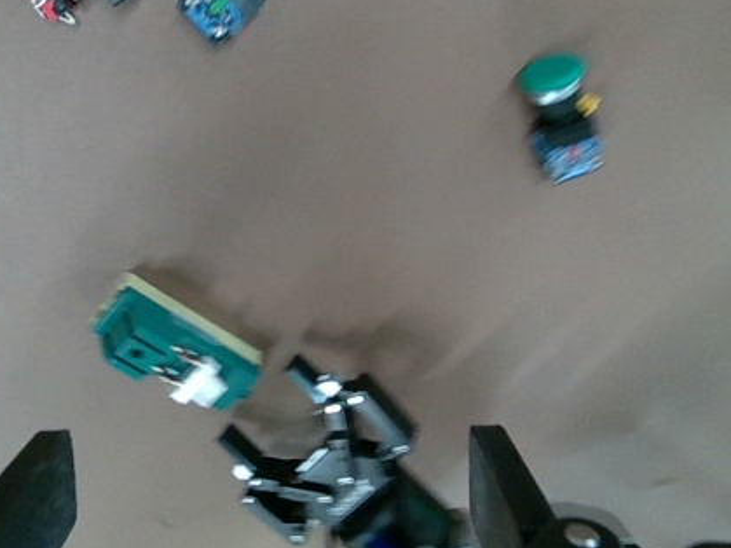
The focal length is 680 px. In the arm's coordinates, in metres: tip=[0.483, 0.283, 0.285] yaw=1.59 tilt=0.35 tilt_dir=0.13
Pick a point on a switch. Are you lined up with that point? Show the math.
Switch: pixel (178, 342)
Where the gripper would land: (273, 80)
Gap right in the image ≈ -0.071 m
Gap up in the image ≈ -0.173 m
Image right, in the arm's axes = (cos(yaw), sin(yaw)) = (cos(1.59), sin(1.59)) = (-0.019, 1.000)
Image up, in the arm's axes = (-sin(yaw), cos(yaw)) = (-1.000, -0.019)
Move = gap right × image right + gap up × image up = -0.071 × (-0.019, 1.000) + (-0.173) × (-1.000, -0.019) = (0.174, -0.068) m
Target = tip + move = (0.483, 0.283) + (0.174, -0.068) = (0.657, 0.215) m
Length of the move = √(0.174² + (-0.068)²) = 0.187 m
Lined up (within 0.02 m)? 0.187 ≥ 0.02, so no
